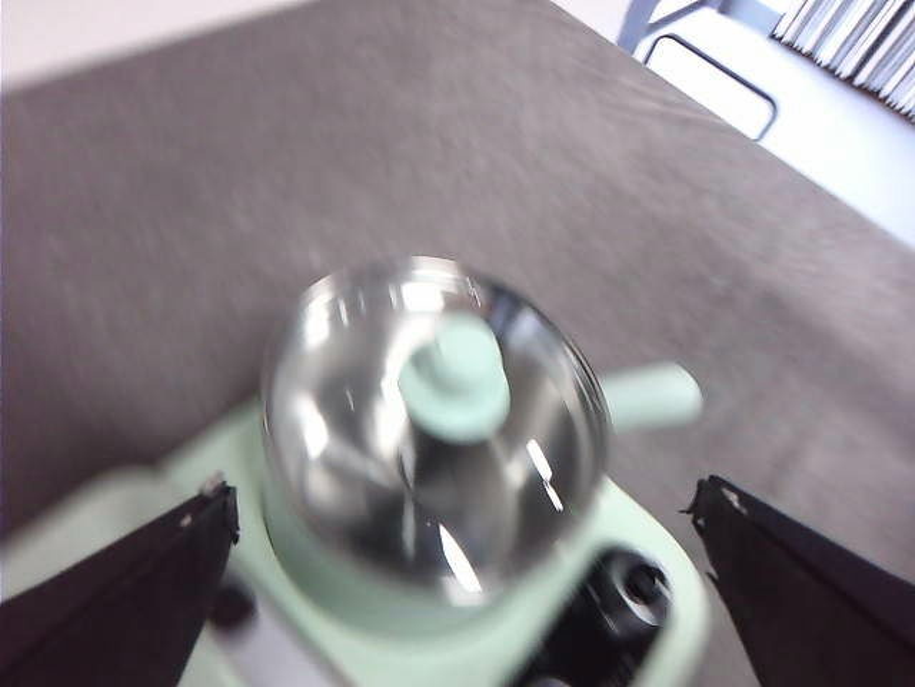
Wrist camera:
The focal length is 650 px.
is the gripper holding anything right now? no, its jaws are open and nothing is held between them.
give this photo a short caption mint green toy stove and pot
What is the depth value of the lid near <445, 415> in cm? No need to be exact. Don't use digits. twenty-seven centimetres
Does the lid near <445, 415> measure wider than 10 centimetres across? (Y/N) Y
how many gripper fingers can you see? two
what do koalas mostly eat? they mostly eat eucalyptus leaves.
